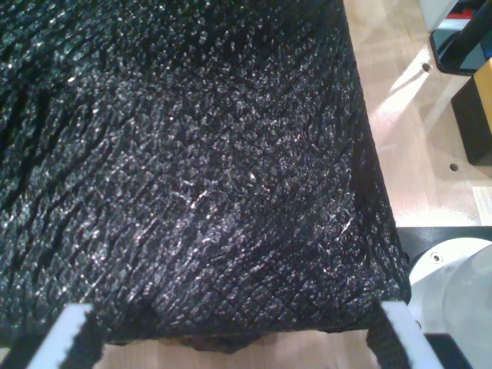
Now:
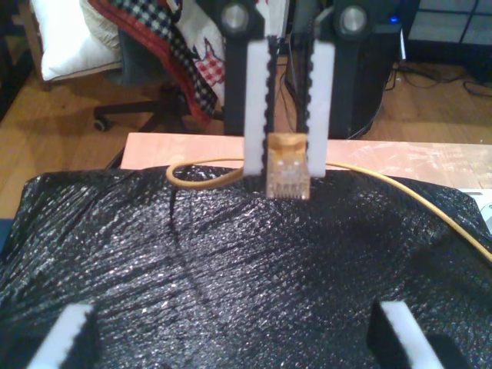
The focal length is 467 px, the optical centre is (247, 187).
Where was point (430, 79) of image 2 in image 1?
out of view
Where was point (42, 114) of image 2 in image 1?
out of view
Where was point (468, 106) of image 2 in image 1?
out of view
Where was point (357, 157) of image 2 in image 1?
out of view
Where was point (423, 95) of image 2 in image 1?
out of view
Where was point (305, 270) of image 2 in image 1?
out of view
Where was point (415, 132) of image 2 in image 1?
out of view
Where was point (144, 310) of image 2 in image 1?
out of view
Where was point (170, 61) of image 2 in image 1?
out of view
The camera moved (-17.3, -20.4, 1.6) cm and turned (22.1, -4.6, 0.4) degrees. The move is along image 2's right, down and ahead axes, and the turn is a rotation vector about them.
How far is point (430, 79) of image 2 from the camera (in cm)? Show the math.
Match in image 1: out of view, so can't triangulate
Depth by eye ≈ 228.1 cm
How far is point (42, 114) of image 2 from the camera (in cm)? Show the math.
Match in image 1: out of view, so can't triangulate
Depth by eye ≈ 189.1 cm
